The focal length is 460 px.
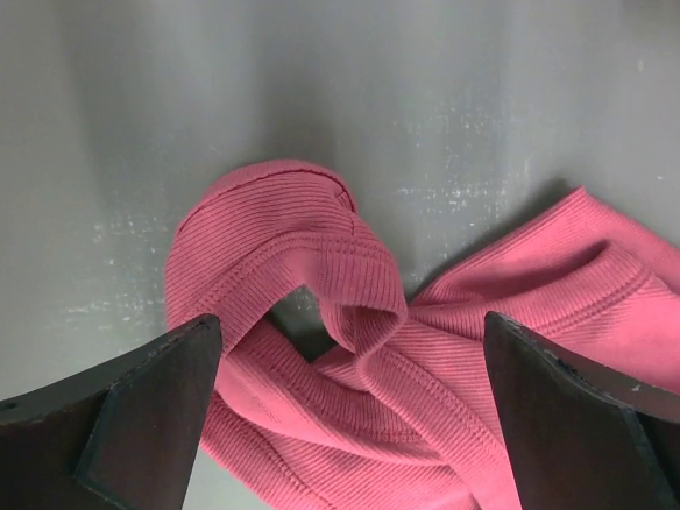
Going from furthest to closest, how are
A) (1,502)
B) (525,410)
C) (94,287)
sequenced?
(94,287)
(525,410)
(1,502)

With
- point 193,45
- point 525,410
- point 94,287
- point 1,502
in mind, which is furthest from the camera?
point 94,287

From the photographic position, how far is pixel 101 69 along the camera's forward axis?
0.147 m

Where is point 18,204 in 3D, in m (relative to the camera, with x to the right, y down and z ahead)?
(-0.111, -0.017, 0.158)

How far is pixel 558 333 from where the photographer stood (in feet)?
0.532

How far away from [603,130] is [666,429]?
0.142 m

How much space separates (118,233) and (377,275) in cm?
9.6

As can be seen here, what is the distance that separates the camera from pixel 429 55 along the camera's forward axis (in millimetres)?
156

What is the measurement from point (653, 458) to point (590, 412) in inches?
0.65

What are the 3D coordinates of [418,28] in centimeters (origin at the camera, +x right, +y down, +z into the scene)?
(2.6, -7.6, 15.2)

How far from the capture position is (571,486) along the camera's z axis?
3.42 inches

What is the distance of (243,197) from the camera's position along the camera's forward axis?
0.480ft

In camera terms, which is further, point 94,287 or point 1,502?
point 94,287

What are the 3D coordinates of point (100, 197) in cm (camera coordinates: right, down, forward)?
(-8.4, -2.0, 16.0)

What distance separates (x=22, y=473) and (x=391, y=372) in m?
0.114

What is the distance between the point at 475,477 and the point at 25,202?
0.615 feet

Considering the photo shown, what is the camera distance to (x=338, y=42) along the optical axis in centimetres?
15.2

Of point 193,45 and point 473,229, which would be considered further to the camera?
point 473,229

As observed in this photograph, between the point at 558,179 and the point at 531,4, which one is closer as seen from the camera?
the point at 531,4

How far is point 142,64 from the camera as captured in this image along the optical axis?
148 mm

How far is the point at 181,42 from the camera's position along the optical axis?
0.482 feet

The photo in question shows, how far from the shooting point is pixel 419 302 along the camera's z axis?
0.181 m

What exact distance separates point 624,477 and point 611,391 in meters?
0.016
